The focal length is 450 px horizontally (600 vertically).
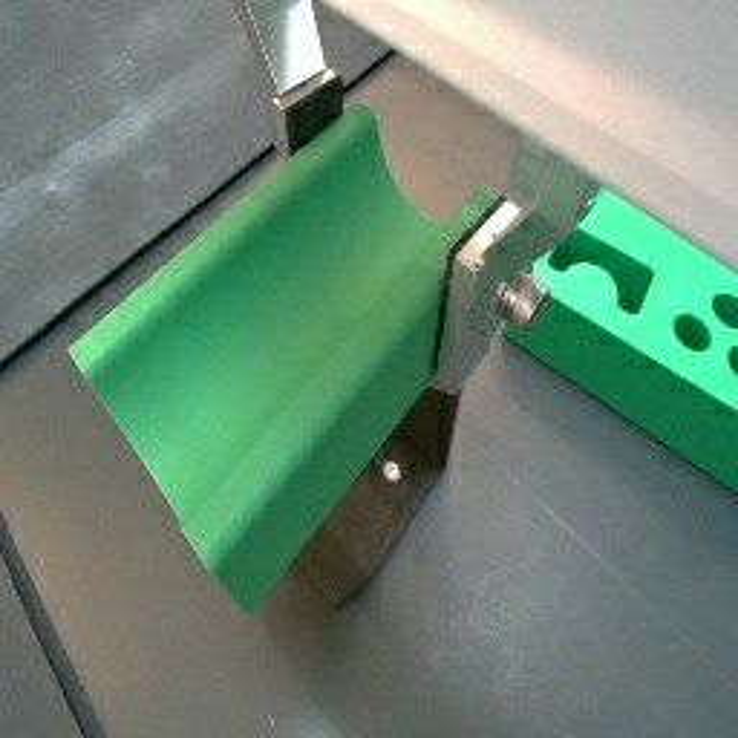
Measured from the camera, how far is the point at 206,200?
41.8 cm

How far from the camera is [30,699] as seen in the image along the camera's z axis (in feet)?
0.77

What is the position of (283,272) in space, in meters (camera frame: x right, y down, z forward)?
(-0.024, -0.023, 0.143)

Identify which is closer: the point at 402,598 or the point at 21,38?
the point at 402,598

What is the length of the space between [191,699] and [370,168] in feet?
0.76

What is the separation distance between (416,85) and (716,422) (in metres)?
0.37

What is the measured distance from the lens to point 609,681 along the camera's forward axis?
0.24 metres

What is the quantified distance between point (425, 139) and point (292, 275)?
35.0 centimetres

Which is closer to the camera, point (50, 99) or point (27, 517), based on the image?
point (27, 517)

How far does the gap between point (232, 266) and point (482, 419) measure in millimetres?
221

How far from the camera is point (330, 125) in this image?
0.524 feet

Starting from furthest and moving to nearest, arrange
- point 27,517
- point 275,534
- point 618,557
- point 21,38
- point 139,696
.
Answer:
point 21,38 → point 27,517 → point 618,557 → point 139,696 → point 275,534

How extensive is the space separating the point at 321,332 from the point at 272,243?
2.7cm

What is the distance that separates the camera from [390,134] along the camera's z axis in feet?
1.49

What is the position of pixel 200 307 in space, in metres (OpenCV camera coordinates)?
(-0.047, -0.014, 0.132)

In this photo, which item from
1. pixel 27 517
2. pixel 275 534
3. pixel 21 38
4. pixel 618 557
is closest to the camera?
pixel 275 534

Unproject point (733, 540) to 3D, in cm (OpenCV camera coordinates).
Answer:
(22.5, 7.8, 27.0)

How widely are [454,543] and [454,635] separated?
40mm

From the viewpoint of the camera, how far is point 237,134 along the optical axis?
0.43 m

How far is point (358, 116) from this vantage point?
6.33 inches

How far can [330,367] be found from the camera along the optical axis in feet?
0.38

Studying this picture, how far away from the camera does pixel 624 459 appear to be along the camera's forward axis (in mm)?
295

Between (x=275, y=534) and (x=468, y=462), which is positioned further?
(x=468, y=462)
